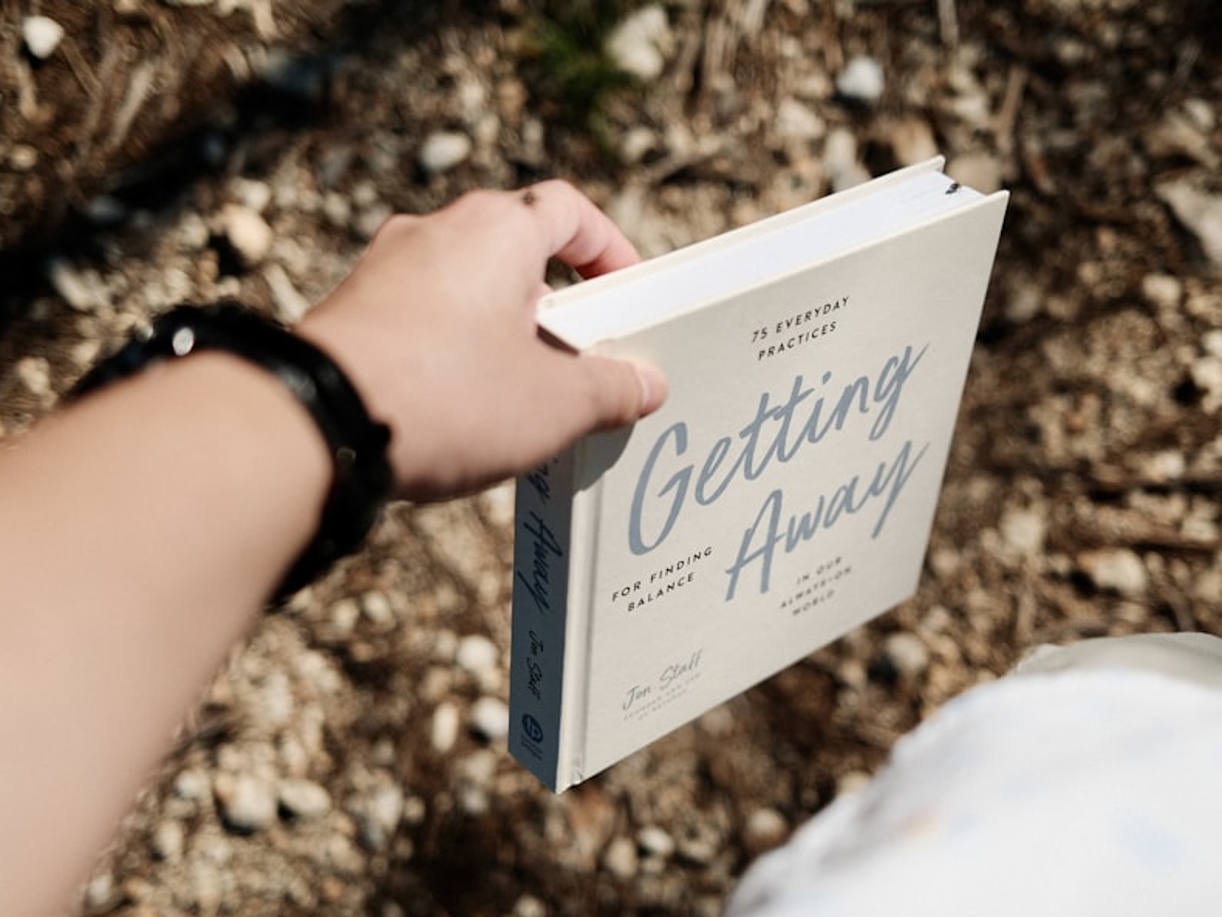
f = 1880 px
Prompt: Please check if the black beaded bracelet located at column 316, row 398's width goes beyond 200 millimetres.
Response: no

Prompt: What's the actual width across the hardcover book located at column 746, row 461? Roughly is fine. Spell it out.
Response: one hundred thirty millimetres

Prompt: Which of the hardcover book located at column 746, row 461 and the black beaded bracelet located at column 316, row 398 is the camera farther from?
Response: the hardcover book

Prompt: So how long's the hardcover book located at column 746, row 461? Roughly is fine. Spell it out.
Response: two hundred five millimetres

